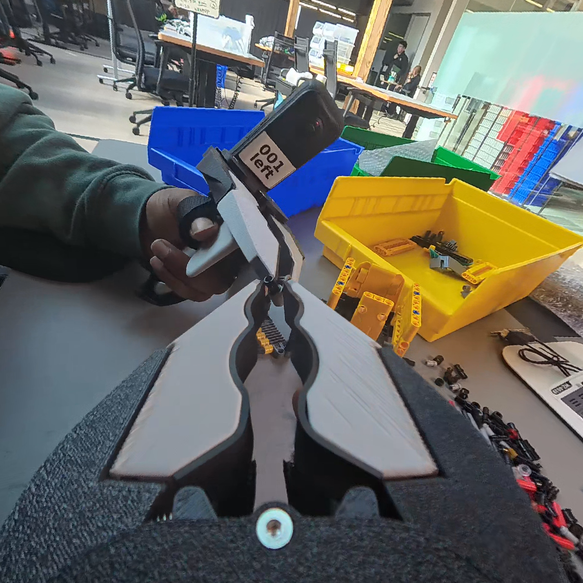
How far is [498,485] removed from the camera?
0.06 meters

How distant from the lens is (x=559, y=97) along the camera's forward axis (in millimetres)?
3961

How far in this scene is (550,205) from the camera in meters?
4.52

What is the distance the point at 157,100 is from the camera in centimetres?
389.0

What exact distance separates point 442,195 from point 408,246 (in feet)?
0.39

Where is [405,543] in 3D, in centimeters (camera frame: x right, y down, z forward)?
(1.7, 3.8, 4.8)

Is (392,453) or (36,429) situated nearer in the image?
(392,453)

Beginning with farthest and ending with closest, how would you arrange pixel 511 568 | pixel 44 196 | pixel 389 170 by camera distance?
pixel 389 170 > pixel 44 196 > pixel 511 568

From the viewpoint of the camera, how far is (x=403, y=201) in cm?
51.6

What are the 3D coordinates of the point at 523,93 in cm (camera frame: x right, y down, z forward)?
(278.5, -236.1, 430.2)

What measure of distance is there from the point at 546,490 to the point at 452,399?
87mm

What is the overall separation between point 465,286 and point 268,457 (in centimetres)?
37.1

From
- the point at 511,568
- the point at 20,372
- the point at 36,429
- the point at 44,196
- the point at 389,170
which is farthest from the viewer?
the point at 389,170

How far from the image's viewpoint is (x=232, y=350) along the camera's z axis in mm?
92

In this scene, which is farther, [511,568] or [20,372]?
[20,372]

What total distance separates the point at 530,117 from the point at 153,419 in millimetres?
5640

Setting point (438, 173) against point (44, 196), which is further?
point (438, 173)

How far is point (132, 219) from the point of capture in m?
0.29

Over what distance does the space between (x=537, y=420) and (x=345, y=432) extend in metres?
0.33

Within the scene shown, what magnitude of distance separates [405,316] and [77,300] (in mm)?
283

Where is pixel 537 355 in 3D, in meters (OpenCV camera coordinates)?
(0.277, 0.075, 0.382)

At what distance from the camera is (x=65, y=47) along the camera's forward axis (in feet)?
15.77

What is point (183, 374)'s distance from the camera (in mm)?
83
